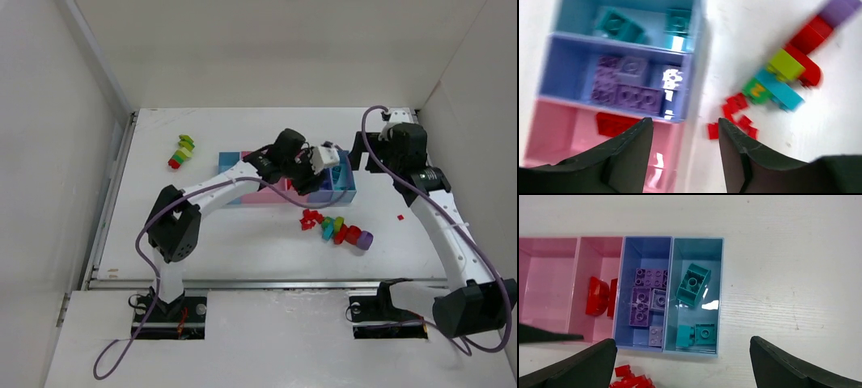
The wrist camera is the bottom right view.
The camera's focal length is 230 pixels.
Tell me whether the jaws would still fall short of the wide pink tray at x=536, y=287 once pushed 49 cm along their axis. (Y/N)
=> N
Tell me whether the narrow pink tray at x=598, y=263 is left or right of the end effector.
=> From what I can see, left.
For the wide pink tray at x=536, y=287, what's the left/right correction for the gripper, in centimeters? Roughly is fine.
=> Close to 28 cm to the left.
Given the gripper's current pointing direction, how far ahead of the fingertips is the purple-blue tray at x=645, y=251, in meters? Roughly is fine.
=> Roughly 0.25 m ahead of the tips.
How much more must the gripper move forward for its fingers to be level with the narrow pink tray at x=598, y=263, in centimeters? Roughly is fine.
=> About 25 cm, forward only.
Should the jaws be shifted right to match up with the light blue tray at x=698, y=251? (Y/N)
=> Y
